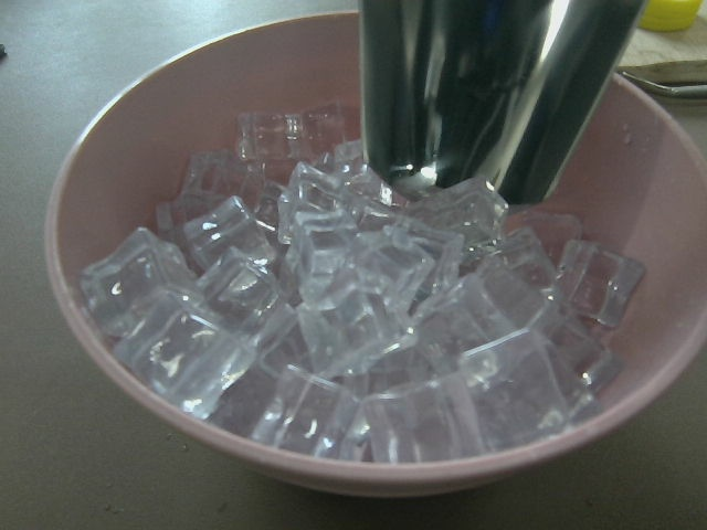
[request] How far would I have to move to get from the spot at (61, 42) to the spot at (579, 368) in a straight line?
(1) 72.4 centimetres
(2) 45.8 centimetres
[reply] (2)
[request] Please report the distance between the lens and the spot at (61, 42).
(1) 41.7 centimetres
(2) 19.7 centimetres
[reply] (1)
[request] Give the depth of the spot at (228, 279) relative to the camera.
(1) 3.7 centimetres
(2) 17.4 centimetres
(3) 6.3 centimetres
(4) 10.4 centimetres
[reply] (2)
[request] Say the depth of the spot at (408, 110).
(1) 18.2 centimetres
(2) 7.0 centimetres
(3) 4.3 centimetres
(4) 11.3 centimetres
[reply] (1)
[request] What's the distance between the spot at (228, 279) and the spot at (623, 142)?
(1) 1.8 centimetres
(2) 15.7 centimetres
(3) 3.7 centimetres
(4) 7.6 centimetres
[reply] (2)
